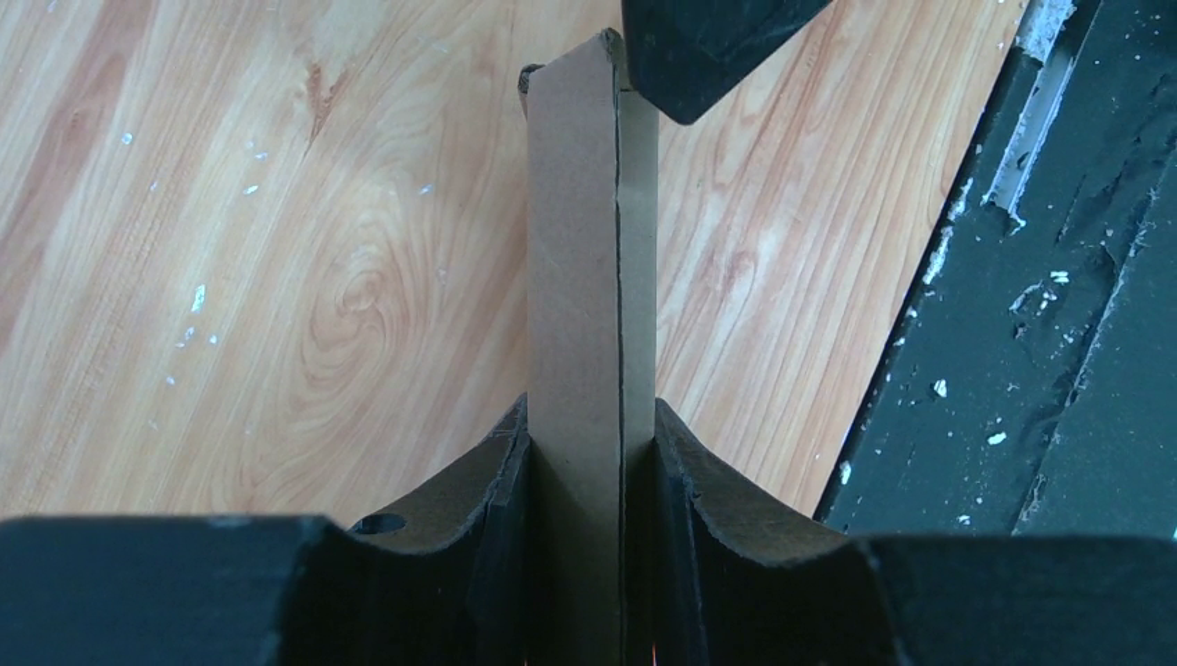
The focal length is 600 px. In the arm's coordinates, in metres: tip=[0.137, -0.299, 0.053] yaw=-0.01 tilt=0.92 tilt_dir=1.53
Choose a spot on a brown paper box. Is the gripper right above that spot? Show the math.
Brown paper box: pixel (590, 118)
Spot straight below the gripper: (593, 408)
Gap right in the picture ~ -0.003 m
Gap up in the picture ~ 0.053 m
Picture right, in the arm's axes = (cos(yaw), sin(yaw)) = (cos(-0.01), sin(-0.01)) = (1.000, -0.010)
Picture up, in the arm's axes = (-sin(yaw), cos(yaw)) = (0.010, 1.000)
Move = gap right * picture right + gap up * picture up = -0.003 * (1.000, -0.010) + 0.053 * (0.010, 1.000) = (-0.002, 0.053) m
New position = tip + move = (0.137, -0.299) + (-0.002, 0.053) = (0.135, -0.246) m
Distance to move = sqrt((-0.002)**2 + 0.053**2) = 0.053 m
Lined up (within 0.02 m)? 0.053 >= 0.02, so no
